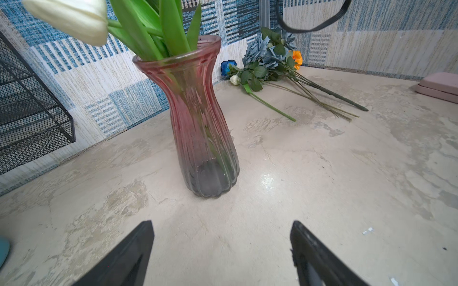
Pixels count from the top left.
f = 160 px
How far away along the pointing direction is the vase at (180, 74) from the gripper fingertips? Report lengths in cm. About 10.4 cm.
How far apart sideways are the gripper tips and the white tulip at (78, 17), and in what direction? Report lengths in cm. Looks like 8.1 cm left.
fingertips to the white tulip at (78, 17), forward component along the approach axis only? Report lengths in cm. Looks like 5.3 cm.
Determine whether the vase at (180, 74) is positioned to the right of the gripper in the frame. No.
